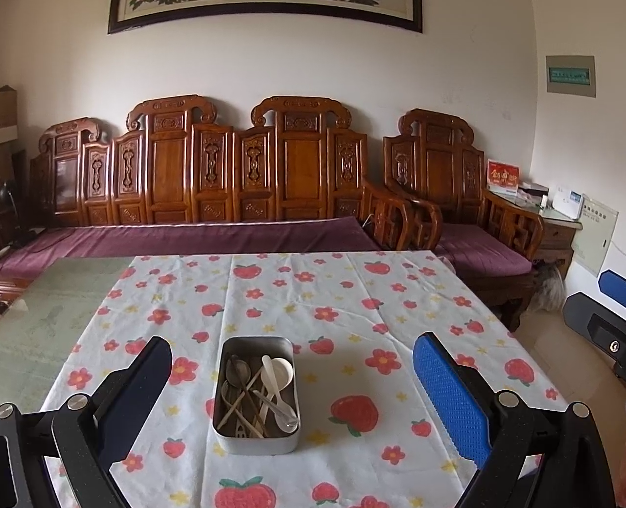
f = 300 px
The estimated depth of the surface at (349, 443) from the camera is 0.39 m.
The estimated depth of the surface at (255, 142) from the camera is 1.45 m.
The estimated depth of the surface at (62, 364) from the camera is 0.43 m.
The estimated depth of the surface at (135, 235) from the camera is 1.29 m.
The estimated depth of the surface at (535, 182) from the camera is 1.74 m.
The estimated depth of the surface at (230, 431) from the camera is 0.39 m.
